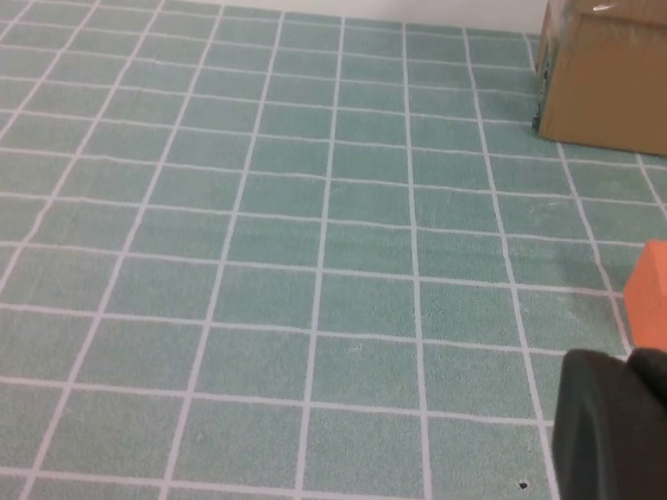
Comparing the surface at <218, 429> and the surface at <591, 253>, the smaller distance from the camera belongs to the surface at <218, 429>.
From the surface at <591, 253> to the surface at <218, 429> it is 221mm.
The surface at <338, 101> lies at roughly 496mm from the camera.
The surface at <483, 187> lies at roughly 430mm from the camera.
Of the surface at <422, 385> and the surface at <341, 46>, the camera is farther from the surface at <341, 46>.
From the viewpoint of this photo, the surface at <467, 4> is 589mm away.
